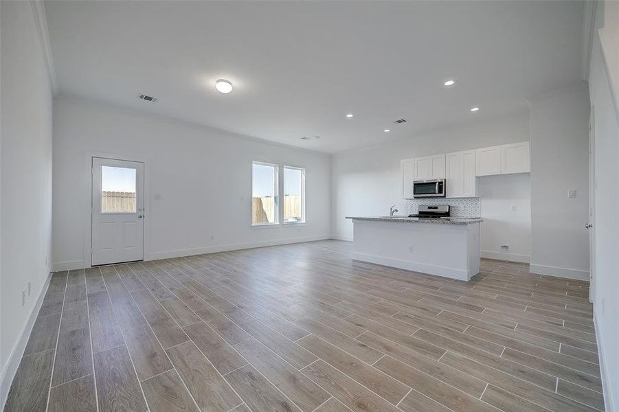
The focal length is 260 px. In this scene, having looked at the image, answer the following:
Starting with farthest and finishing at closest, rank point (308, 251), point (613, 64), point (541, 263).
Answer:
point (308, 251)
point (541, 263)
point (613, 64)

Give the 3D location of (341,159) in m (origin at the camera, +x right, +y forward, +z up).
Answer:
(1.09, 8.71, 1.56)

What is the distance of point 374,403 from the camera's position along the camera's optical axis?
57.5 inches

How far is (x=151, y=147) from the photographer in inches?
207

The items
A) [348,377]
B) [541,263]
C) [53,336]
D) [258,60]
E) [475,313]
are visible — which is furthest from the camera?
[541,263]

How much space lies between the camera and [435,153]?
6266 mm

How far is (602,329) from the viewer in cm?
185

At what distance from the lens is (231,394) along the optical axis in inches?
60.4

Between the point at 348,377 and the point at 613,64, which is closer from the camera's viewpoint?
the point at 613,64

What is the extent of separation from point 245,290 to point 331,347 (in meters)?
1.71

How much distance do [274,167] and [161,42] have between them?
4.74 m

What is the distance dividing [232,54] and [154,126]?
10.3ft

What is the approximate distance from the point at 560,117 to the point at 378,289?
3987 mm

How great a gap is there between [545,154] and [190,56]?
17.9ft

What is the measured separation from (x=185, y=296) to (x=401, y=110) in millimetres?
4719

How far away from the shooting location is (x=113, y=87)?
13.2ft

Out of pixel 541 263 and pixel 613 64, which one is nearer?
pixel 613 64

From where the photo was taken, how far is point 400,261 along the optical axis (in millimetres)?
4574

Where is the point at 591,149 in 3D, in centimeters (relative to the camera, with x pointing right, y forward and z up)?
(330, 303, 66)

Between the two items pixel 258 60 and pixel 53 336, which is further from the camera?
pixel 258 60

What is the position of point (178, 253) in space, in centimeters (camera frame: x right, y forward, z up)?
(-281, 557, -101)

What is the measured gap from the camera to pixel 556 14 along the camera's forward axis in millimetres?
2496

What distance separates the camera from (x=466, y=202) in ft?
19.3
